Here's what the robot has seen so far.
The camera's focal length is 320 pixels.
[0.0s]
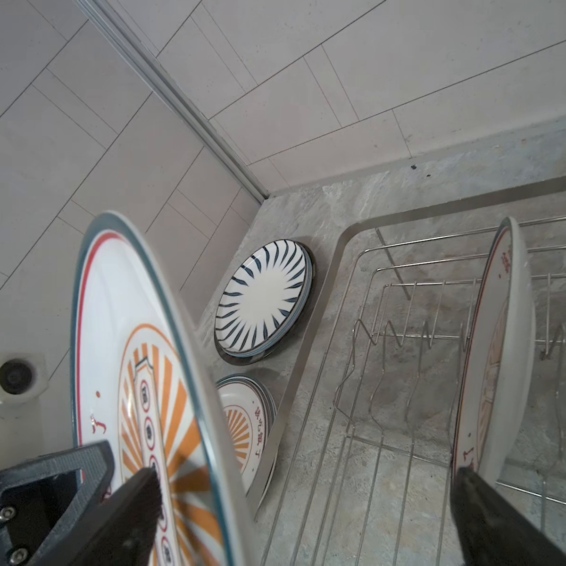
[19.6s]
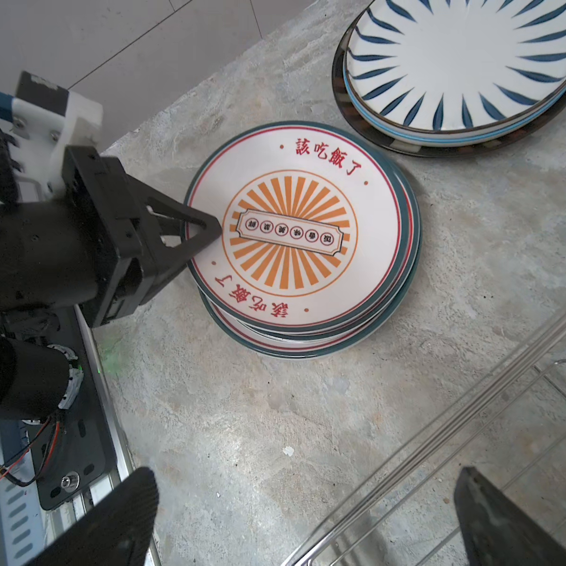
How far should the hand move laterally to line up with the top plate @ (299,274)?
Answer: Left 0.002 m
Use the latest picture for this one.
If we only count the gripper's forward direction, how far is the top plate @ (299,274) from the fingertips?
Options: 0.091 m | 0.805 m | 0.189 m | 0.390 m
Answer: 0.189 m
